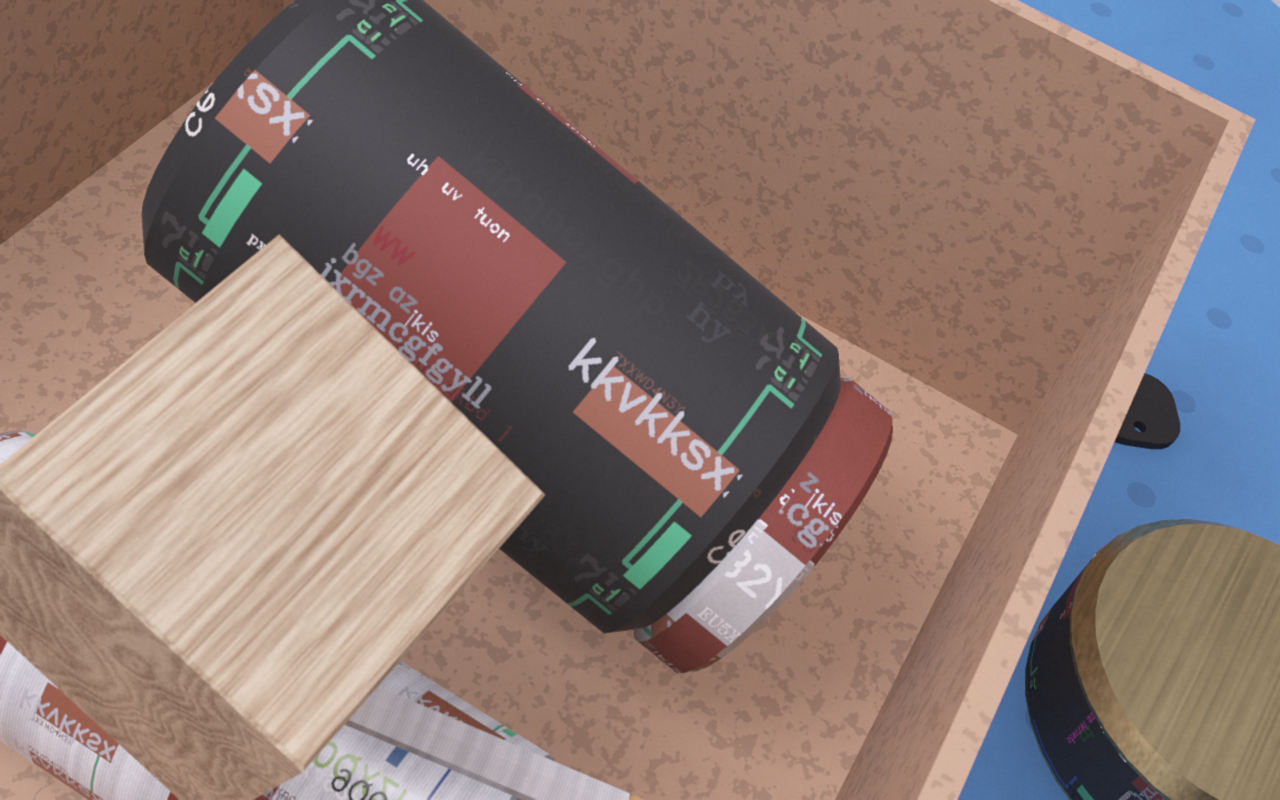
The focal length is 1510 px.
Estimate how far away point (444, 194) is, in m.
0.291
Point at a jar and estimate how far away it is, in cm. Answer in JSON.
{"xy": [535, 314], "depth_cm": 29.1}
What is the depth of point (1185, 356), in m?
0.457
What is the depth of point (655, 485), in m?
0.294
